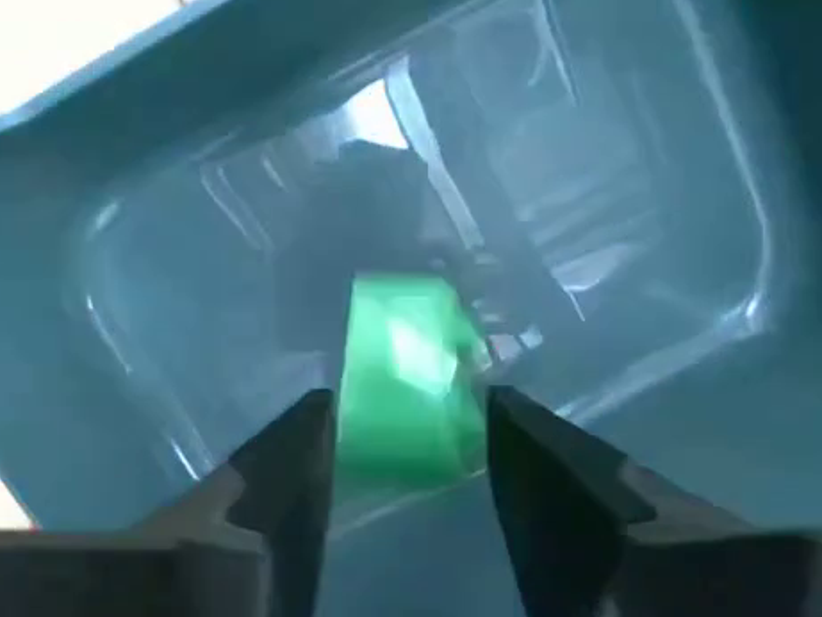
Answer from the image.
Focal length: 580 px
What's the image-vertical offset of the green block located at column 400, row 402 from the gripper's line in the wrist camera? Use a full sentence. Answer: According to the wrist camera, the green block located at column 400, row 402 sits relative to the claw's center line at 5mm up.
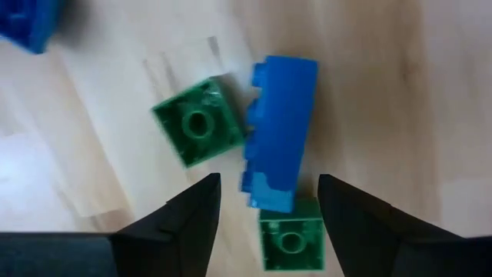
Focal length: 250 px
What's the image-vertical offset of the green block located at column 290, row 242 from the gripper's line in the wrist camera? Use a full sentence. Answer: According to the wrist camera, the green block located at column 290, row 242 sits relative to the claw's center line at 41mm down.
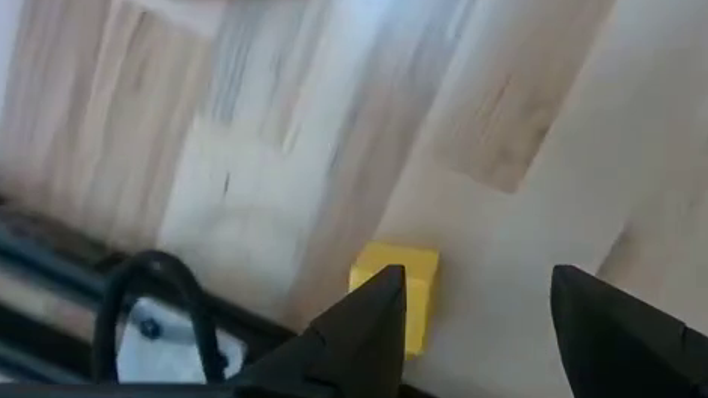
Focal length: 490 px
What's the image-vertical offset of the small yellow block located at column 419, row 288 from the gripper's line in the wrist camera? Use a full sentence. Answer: According to the wrist camera, the small yellow block located at column 419, row 288 sits relative to the claw's center line at 36mm down.
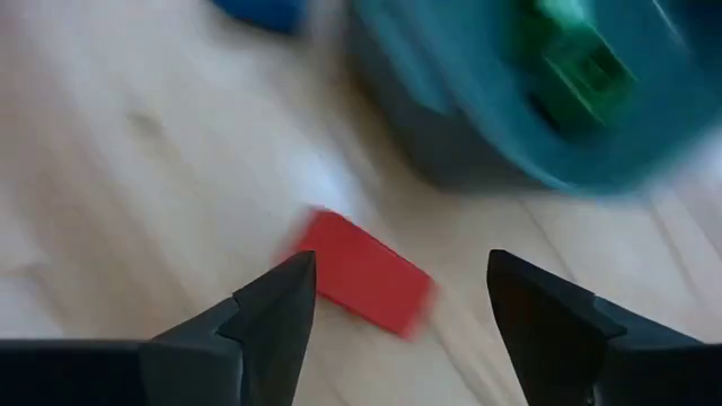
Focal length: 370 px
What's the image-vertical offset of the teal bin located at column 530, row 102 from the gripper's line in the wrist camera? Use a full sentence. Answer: According to the wrist camera, the teal bin sits relative to the claw's center line at 41mm up.
